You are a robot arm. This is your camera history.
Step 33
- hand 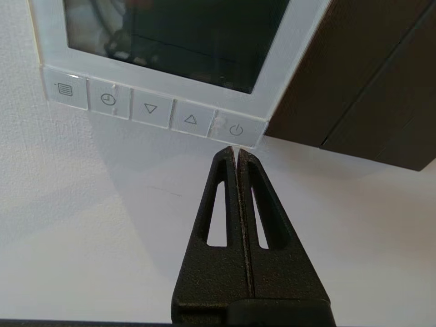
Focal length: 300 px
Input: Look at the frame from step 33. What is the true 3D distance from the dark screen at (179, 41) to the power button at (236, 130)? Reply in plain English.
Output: Roughly 39 mm.
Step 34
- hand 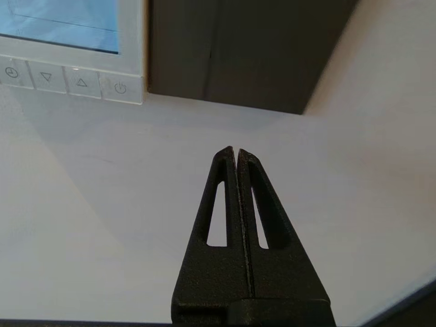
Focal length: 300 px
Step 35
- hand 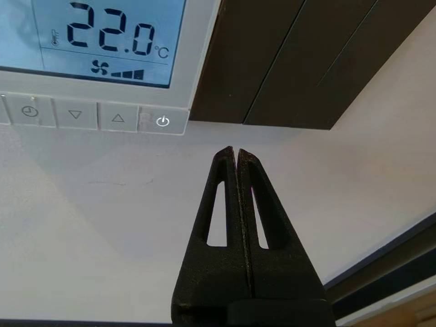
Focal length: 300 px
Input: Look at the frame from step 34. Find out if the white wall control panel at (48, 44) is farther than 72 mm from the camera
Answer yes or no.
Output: yes
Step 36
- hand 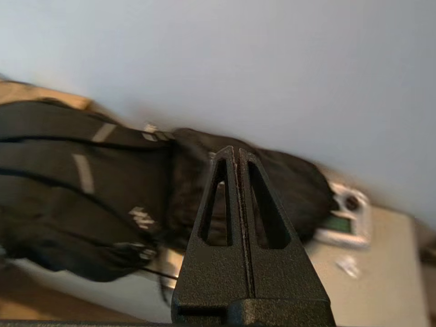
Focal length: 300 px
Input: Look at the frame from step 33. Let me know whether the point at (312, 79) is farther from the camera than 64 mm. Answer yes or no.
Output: yes
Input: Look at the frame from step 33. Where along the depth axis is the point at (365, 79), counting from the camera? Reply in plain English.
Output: About 106 mm.
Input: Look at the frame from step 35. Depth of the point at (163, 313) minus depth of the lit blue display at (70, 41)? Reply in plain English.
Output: by 338 mm
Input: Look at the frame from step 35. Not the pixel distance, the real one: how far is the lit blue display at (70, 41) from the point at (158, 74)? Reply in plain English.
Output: Approximately 30 mm.
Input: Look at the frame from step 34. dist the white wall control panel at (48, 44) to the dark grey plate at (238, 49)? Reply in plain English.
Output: About 83 mm.
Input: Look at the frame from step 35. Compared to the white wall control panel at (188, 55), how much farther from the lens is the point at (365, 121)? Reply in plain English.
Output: Around 80 mm, I think.
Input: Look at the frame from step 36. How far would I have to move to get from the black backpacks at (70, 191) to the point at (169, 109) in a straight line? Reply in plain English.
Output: Looks like 340 mm.
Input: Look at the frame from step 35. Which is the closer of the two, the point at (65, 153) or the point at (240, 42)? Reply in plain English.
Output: The point at (240, 42), it seems.
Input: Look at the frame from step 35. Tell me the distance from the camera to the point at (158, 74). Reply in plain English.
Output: The camera is 108 mm from the point at (158, 74).
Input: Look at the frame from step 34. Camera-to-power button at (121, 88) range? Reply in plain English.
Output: I'd estimate 141 mm.
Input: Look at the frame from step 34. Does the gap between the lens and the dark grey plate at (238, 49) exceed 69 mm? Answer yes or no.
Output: yes
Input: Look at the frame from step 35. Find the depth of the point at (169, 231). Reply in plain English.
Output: I'd estimate 241 mm.
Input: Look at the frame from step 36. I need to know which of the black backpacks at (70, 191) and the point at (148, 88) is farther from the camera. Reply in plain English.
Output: The point at (148, 88), by depth.
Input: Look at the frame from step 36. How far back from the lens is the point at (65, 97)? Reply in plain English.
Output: Around 816 mm.
